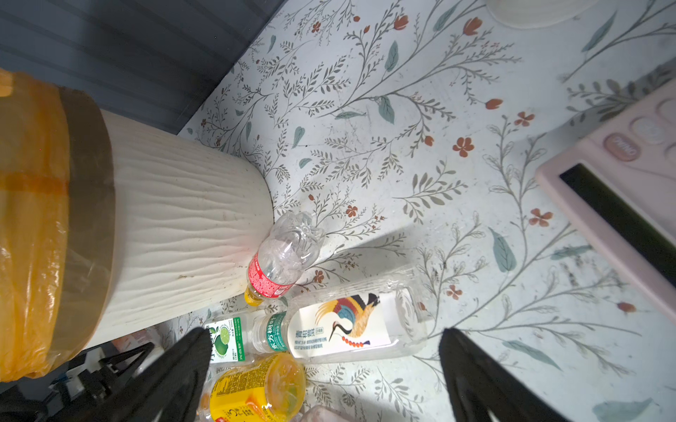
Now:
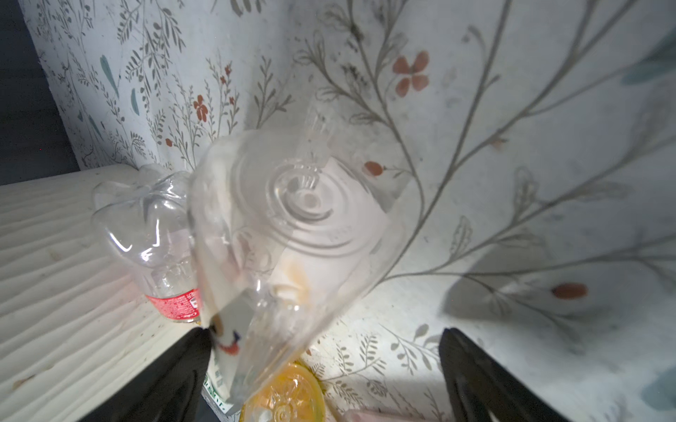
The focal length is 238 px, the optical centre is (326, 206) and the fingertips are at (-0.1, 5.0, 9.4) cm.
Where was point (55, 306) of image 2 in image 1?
[211, 245]
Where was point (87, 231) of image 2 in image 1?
[240, 210]
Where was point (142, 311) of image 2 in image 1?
[233, 270]
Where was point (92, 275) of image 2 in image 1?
[231, 237]
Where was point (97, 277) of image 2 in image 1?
[232, 240]
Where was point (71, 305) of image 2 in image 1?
[217, 248]
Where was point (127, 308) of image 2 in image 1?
[230, 265]
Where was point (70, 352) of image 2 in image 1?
[202, 273]
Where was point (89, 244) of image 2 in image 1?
[237, 218]
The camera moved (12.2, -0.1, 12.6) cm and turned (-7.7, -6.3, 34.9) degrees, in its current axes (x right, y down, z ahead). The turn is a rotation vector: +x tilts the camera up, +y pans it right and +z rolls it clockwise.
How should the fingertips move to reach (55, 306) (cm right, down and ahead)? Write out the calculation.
In image 1: (211, 245)
Lens distortion: small
Without the rotation = (211, 245) rotated by (7.7, 6.3, -34.9) degrees = (273, 261)
Disparity in x = 273 − 55 = 218 px
Pixels from centre = 273 − 326 = -53 px
Depth = (focal length × move right − pixels from centre × move ahead) / disparity = (238 × 12.2 − (-53) × 12.6) / 218 = (2903.6 − (-667.8)) / 218 = 3571.4 / 218 = 16.4 cm
Right of the camera ≈ -18.8 cm
Down from the camera ≈ 6.6 cm
Offset = (right, down, depth) − fingertips = (-18.8, 6.6, 16.4) − (-0.1, 5.0, 9.4) = (-18.7, 1.6, 7.0) cm
Would closing now pinch that exact spot? no
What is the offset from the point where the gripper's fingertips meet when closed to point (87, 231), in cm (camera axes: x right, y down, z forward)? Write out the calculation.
In image 1: (240, 210)
Lens distortion: small
Without the rotation = (240, 210) rotated by (7.7, 6.3, -34.9) degrees = (275, 219)
Disparity in x = 275 − 87 = 188 px
Pixels from centre = 275 − 326 = -51 px
Depth = (focal length × move right − pixels from centre × move ahead) / disparity = (238 × 12.2 − (-51) × 12.6) / 188 = (2903.6 − (-642.6)) / 188 = 3546.2 / 188 = 18.9 cm
Right of the camera = (x − centre x) × depth / focal length = (87 − 326) × 18.9 / 238 = -19.0 cm
Down from the camera = (y − centre y) × depth / focal length = (231 − 206) × 18.9 / 238 = 2.0 cm
Offset = (right, down, depth) − fingertips = (-19.0, 2.0, 18.9) − (-0.1, 5.0, 9.4) = (-18.9, -3.0, 9.5) cm
Would closing now pinch that exact spot? no
